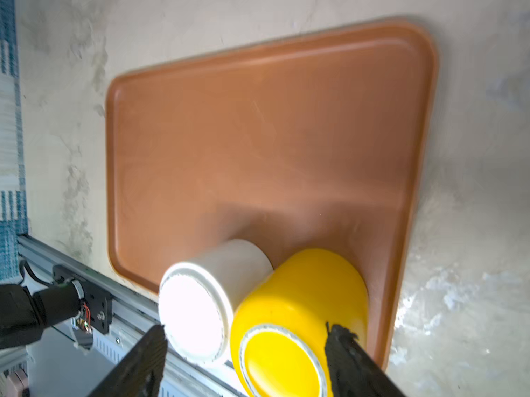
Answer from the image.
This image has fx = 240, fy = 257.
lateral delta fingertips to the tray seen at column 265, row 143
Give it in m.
0.021 metres right or so.
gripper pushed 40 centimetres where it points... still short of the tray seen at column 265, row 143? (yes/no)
No.
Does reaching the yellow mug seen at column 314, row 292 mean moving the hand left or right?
Right!
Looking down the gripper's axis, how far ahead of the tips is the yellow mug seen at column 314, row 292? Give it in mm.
About 43 millimetres along the axis.
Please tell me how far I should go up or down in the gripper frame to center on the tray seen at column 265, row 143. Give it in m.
You'd move 0.036 metres up.
